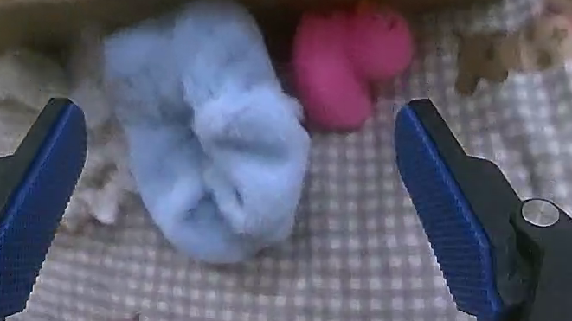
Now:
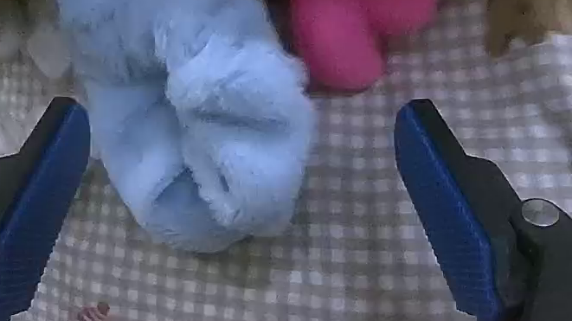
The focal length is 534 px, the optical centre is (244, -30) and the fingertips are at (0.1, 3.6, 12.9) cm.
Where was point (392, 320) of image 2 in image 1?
[382, 316]
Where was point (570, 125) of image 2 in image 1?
[527, 148]
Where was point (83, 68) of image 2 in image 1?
[123, 115]
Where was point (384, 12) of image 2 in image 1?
[369, 63]
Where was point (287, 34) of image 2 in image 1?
[289, 82]
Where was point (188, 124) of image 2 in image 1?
[209, 152]
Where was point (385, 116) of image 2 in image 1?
[374, 149]
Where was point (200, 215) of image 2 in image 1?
[219, 228]
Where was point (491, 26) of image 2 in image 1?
[462, 70]
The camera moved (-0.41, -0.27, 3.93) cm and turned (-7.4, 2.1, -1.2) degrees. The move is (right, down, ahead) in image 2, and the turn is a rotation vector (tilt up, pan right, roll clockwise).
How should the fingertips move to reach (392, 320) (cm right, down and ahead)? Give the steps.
Match in image 1: (382, 316)
Lens distortion: large, but it has little effect on this depth
Corrected for the turn = (382, 316) rotated by (7.4, -2.1, 1.2) degrees = (346, 225)
Disparity in y = 225 − 320 = -95 px
Pixels from centre = 225 − (-30) = 255 px
Depth = (focal length × move down − pixels from centre × move ahead) ÷ disparity = (534 × (-0.27) − 255 × 3.93) ÷ (-95) = (-144.18 − 1002.15) ÷ (-95) = -1146.33 ÷ (-95) = 12.1 cm
Right of the camera ≈ 4.1 cm
Down from the camera ≈ 9.8 cm
From the fingertips = (right, down, depth) − fingertips = (4.1, 9.8, 12.1) − (0.1, 3.6, 12.9) = (4.0, 6.2, -0.8) cm
Between the fingers? no
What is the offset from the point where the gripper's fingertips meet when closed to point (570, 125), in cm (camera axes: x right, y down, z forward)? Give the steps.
Match in image 1: (527, 148)
Lens distortion: too large to triangulate
Estimated depth ≈ 13.0 cm
Right of the camera ≈ 9.5 cm
Down from the camera ≈ 4.5 cm
From the fingertips = (right, down, depth) − fingertips = (9.5, 4.5, 13.0) − (0.1, 3.6, 12.9) = (9.4, 0.9, 0.1) cm
Between the fingers? no
